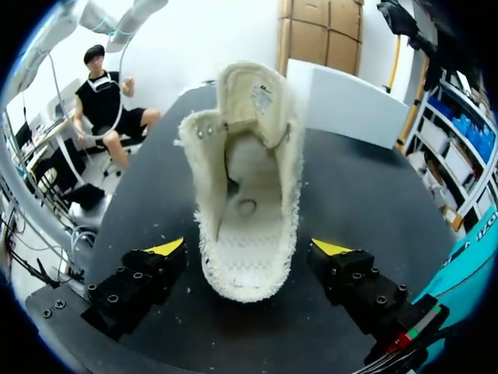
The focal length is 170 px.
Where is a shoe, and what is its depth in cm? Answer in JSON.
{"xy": [251, 245], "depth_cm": 14.2}
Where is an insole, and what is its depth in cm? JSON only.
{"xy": [251, 220], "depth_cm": 16.3}
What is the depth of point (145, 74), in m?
1.106
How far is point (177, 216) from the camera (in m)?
0.172
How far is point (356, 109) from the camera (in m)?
0.283
